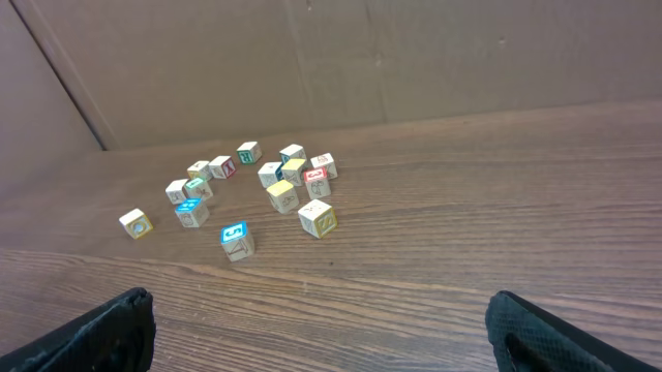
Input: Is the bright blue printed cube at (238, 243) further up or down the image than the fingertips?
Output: up
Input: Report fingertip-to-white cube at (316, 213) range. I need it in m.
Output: 0.296 m
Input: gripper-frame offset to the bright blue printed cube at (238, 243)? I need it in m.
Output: 0.106 m to the left, then 0.153 m down, then 0.254 m forward
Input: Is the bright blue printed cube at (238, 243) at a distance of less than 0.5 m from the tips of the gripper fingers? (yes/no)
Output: yes
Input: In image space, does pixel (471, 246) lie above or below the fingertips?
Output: above
